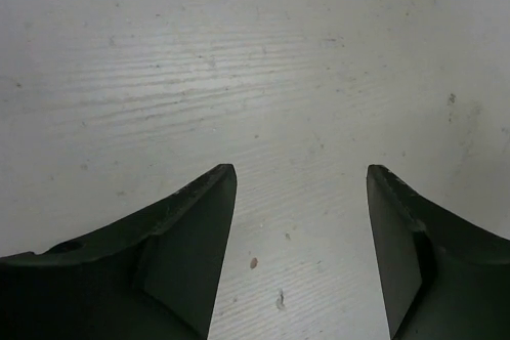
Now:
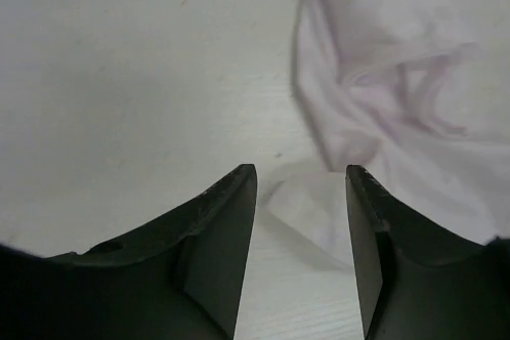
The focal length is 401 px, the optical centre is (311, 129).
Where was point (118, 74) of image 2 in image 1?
out of view
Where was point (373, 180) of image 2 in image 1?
on the gripper
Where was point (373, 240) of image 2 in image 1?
on the gripper
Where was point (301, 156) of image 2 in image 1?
hidden
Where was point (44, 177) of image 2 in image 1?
out of view
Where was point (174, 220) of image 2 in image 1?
on the gripper
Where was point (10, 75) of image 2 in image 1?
out of view
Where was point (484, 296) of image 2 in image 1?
on the gripper
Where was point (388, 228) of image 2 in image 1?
on the gripper
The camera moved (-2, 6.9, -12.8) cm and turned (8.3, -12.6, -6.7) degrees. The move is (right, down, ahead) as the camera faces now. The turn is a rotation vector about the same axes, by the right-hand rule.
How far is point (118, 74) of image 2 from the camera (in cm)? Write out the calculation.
Same point in image 1: out of view, so can't triangulate
Depth by eye ≈ 29.1 cm
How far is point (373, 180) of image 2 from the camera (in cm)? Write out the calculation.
Same point in image 1: it moves with the camera, so can't triangulate
Depth by eye ≈ 12.3 cm
